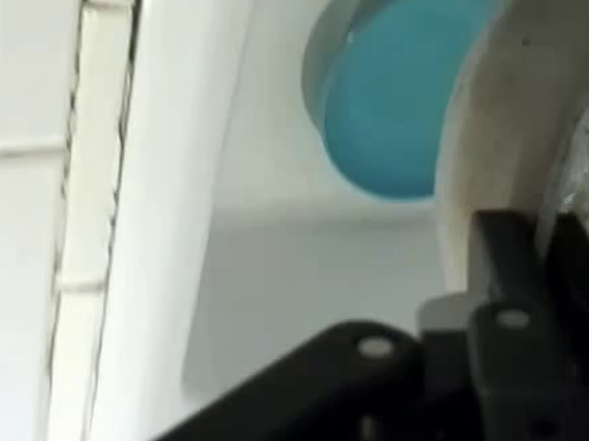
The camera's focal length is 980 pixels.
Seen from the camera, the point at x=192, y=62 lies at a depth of 314mm.
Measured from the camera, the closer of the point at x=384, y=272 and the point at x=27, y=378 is the point at x=27, y=378.
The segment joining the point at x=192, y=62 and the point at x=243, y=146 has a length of 230mm.
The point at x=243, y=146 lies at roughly 544mm from the camera.
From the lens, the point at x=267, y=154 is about 553mm away.
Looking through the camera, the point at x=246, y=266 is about 565mm away.
